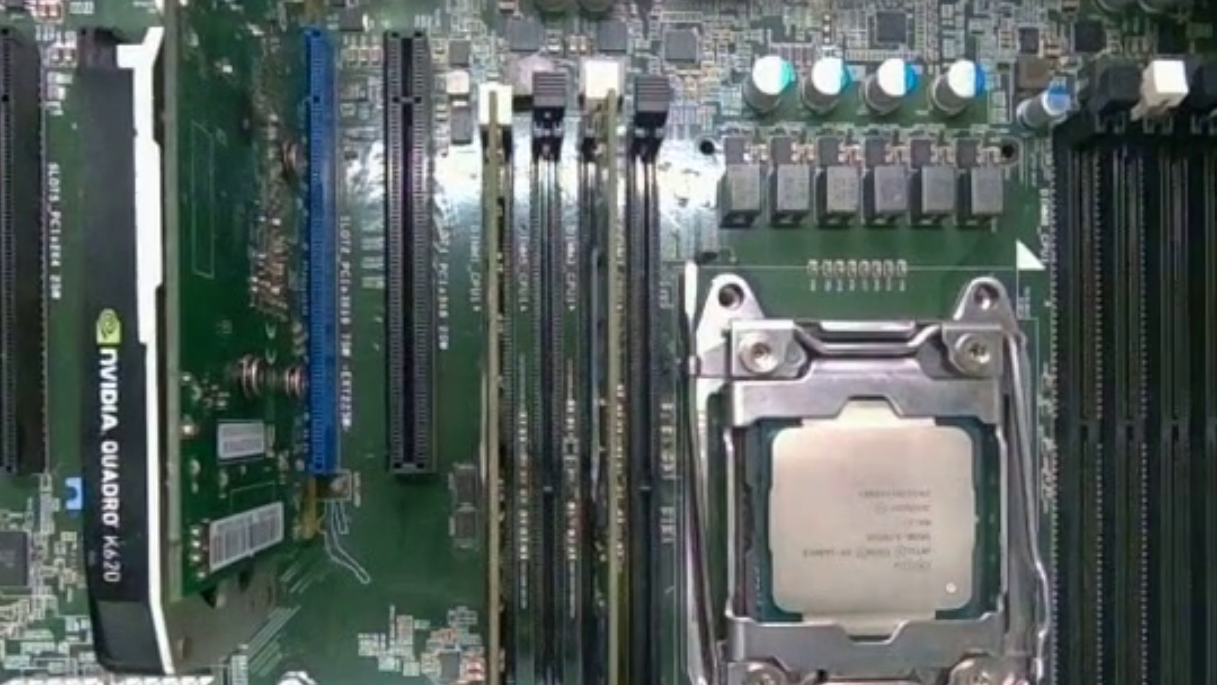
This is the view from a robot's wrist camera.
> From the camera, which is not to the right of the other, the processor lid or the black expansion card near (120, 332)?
The black expansion card
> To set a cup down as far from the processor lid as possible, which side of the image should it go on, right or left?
Left
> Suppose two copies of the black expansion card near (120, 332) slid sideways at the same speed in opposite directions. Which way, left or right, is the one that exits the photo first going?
Left
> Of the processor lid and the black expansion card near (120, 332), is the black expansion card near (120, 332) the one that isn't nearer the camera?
No
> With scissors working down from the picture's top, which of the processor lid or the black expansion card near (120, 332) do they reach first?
The black expansion card
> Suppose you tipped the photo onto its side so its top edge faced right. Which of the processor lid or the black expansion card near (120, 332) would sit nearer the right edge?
The black expansion card
